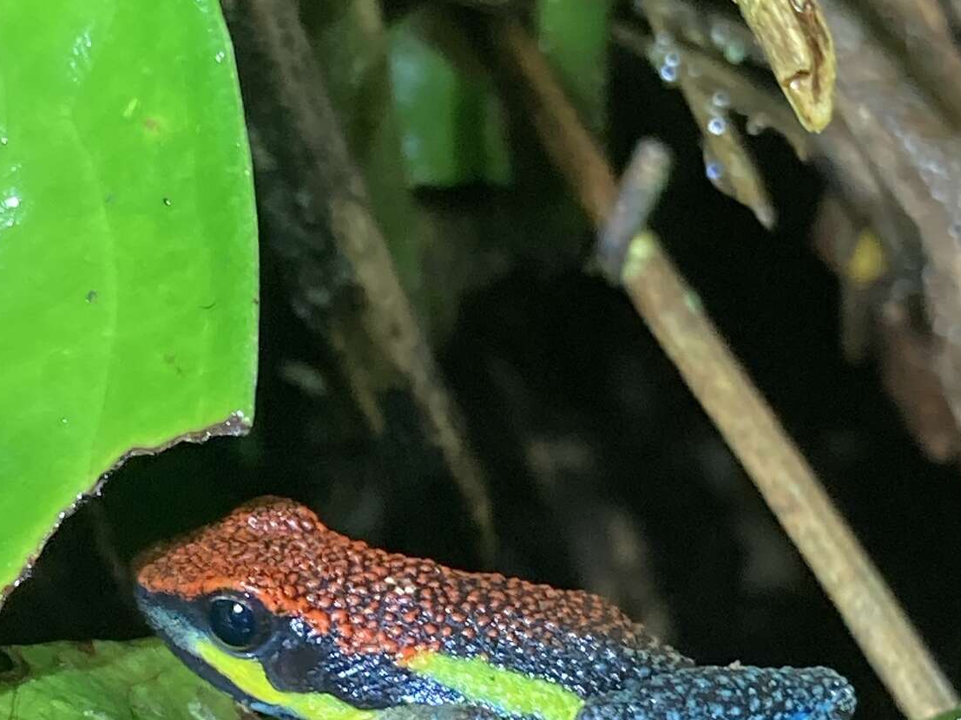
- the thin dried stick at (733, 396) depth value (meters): 0.095
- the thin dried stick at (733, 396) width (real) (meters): 0.002
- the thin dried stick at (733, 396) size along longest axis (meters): 0.037
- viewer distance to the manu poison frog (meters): 0.087
